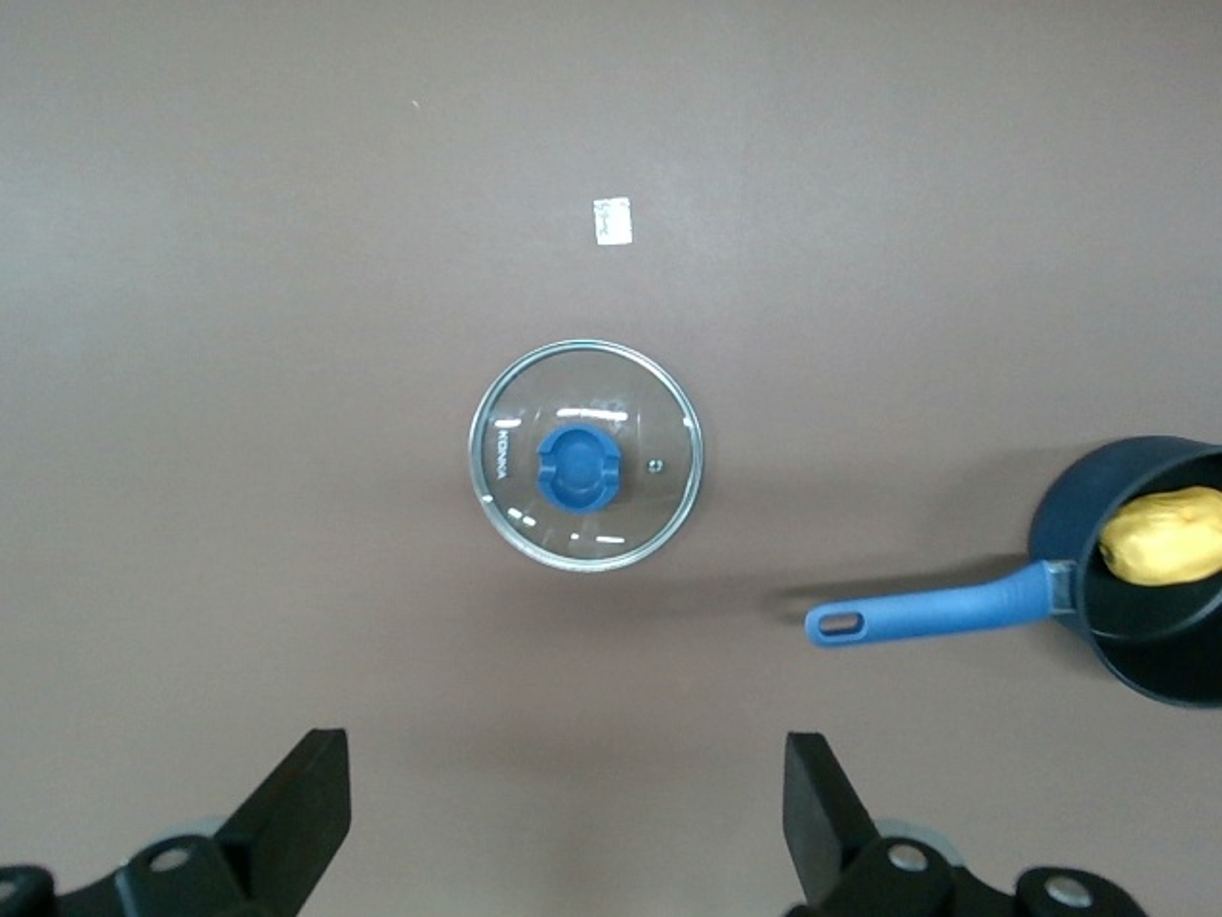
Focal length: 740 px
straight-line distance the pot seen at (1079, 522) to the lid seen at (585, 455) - 322 millimeters.
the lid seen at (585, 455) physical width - 170 millimeters.
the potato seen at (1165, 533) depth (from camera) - 471 millimeters.
